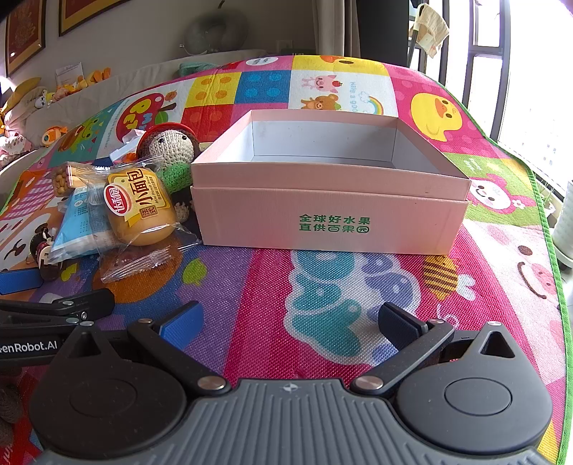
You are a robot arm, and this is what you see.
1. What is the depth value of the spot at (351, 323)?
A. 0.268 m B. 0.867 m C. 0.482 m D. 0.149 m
D
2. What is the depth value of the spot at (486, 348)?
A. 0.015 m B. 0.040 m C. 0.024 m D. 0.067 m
D
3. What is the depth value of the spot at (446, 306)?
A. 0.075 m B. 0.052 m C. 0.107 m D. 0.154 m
D
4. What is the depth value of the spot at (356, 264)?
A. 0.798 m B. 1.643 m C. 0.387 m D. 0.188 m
D
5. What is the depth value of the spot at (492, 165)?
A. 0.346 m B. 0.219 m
A
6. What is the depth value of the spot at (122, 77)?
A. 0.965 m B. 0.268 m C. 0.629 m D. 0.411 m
A
